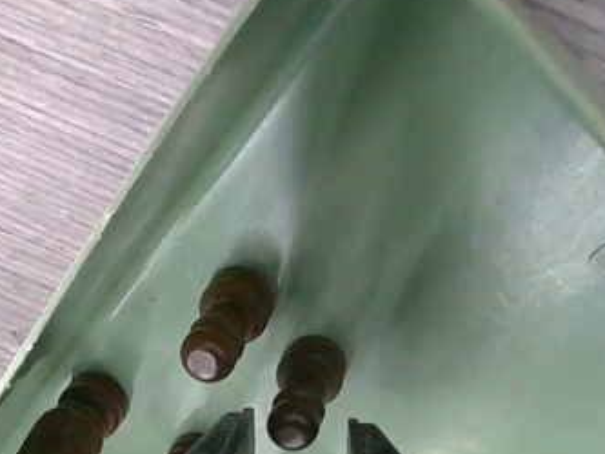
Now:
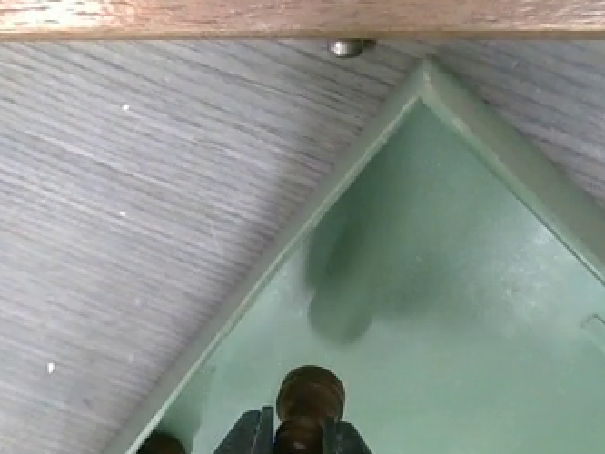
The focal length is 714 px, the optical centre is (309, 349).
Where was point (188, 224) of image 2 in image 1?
[116, 118]
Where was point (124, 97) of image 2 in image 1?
out of view
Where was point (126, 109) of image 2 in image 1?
out of view
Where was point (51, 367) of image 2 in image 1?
out of view
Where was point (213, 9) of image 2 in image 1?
out of view
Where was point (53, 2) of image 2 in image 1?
out of view
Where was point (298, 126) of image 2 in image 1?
out of view
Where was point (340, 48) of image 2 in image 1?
out of view
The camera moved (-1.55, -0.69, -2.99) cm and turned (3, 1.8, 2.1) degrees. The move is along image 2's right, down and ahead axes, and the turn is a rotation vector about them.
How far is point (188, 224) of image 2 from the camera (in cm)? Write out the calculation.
Same point in image 1: (116, 118)
Lens distortion: small
With the camera's turn undone = (116, 118) rotated by (-3, -1.8, -2.1) degrees = (87, 164)
Disparity in x = 87 − 188 = -101 px
Pixels from centre = 87 − 309 = -222 px
Depth = (focal length × move right − pixels from centre × move ahead) ÷ disparity = (714 × (-1.55) − (-222) × (-2.99)) ÷ (-101) = (-1106.7 − 663.78) ÷ (-101) = -1770.48 ÷ (-101) = 17.5 cm
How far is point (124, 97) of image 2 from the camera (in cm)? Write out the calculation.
Same point in image 1: out of view, so can't triangulate
Depth by eye ≈ 16.3 cm
